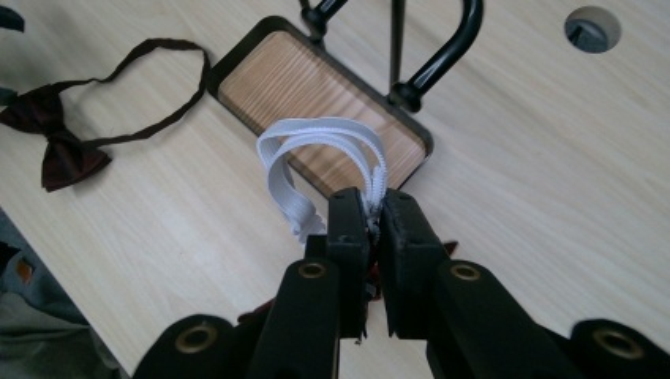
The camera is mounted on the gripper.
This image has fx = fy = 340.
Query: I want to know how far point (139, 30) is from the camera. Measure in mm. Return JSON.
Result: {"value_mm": 363}
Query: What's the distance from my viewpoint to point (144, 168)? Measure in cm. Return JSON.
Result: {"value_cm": 33.2}
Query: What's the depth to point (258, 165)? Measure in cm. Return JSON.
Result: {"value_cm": 32.2}
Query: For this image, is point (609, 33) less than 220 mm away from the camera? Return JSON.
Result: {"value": false}
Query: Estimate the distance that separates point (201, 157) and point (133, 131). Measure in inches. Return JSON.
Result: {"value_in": 3.1}
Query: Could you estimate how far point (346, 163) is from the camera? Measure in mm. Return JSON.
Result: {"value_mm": 305}
